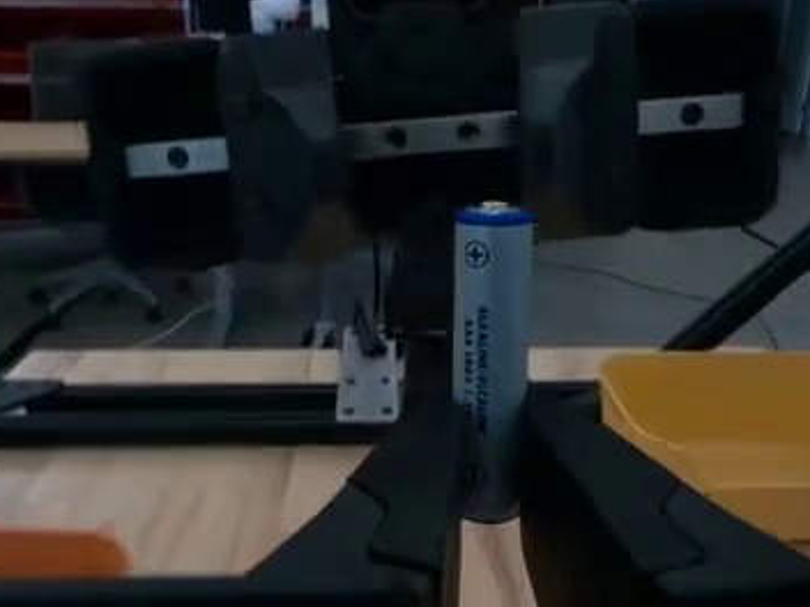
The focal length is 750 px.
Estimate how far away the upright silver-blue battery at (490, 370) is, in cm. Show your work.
True size ≈ 4.2 cm
Edges: (488, 521), (494, 203)
Size in the image = √((494 - 488)² + (521 - 203)²) = 318 px
Depth = focal length × true size / size in the image = 750 × 4.2 / 318 = 9.9 cm
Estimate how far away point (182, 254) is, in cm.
21.4
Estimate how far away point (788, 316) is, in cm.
298.0
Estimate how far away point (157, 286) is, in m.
3.319
